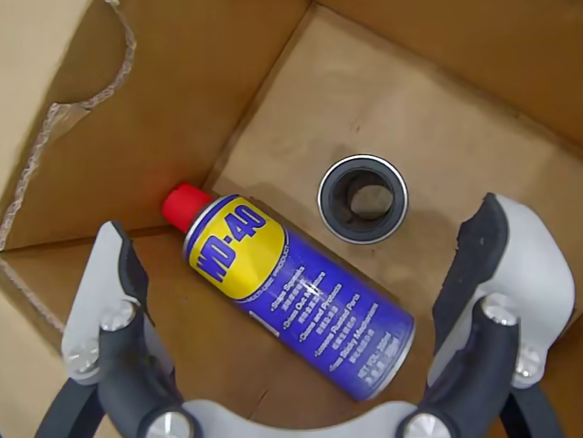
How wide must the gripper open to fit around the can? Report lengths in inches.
The width of the can is 2.4 inches.
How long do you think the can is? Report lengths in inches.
Based on the photo, the length of the can is estimated at 6.2 inches.
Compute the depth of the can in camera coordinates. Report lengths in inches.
Seen from the camera, the can lies at a depth of 8.3 inches.
